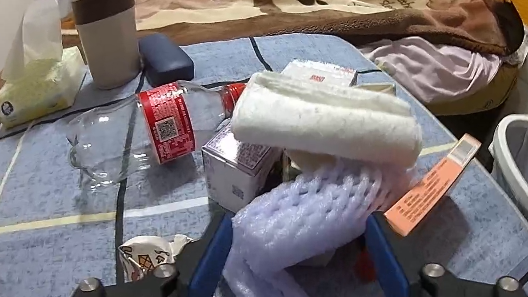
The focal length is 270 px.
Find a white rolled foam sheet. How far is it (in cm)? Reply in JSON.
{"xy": [326, 118], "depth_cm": 13.6}
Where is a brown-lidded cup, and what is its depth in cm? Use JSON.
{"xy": [103, 34], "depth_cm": 23.9}
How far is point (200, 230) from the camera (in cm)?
16.6
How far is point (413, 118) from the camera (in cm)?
13.9
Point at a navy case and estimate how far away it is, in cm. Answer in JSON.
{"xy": [165, 58], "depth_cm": 29.9}
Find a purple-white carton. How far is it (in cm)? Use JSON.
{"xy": [236, 167], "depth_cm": 14.7}
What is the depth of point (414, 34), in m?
0.63
